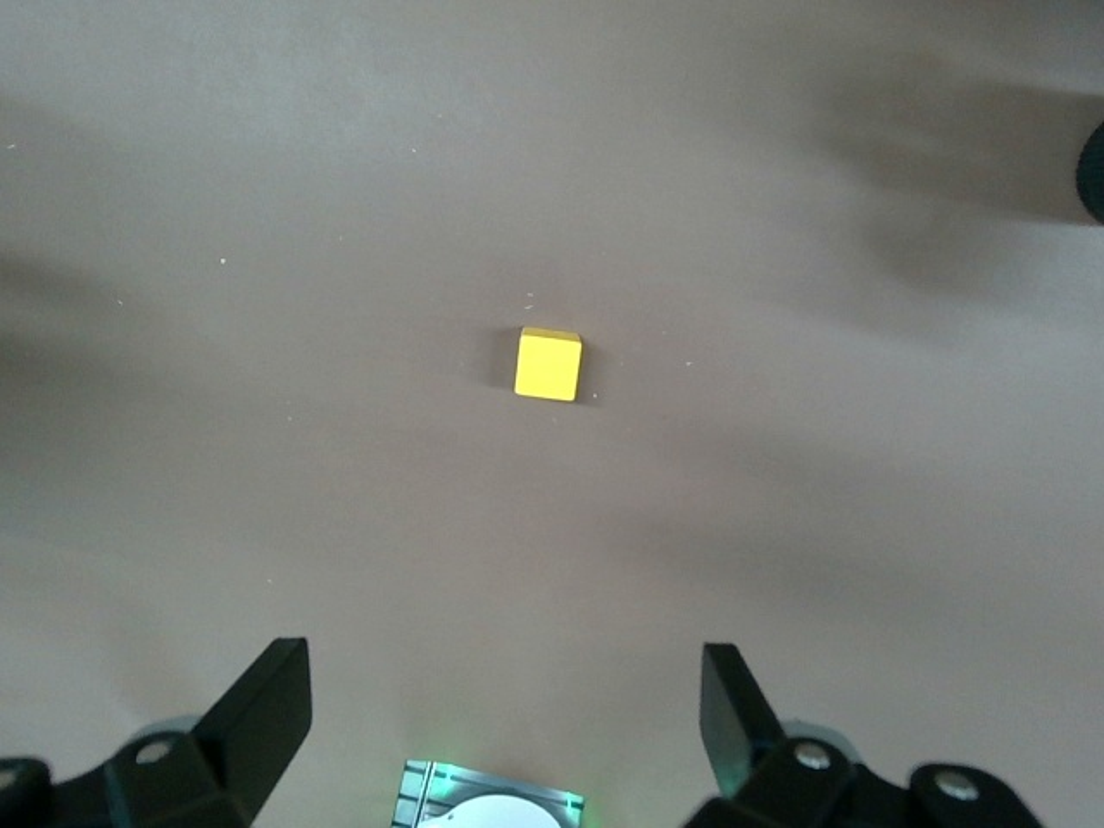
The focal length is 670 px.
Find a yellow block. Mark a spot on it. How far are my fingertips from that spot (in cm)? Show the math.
Where the fingertips would meet: pixel (512, 659), depth ~ 16.4 cm
Yellow block: pixel (549, 354), depth ~ 53.6 cm
Ahead = object depth - fingertip depth = 53.6 - 16.4 = 37.2 cm
Right of the fingertips ~ 0.5 cm
Down from the fingertips ~ -11.0 cm
Distance = sqrt(ahead**2 + right**2 + down**2) = sqrt(37.2**2 + 0.5**2 + (-11.0)**2) = 38.8 cm
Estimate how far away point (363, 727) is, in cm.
69.6
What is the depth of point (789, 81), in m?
0.523
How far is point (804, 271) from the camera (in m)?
0.563
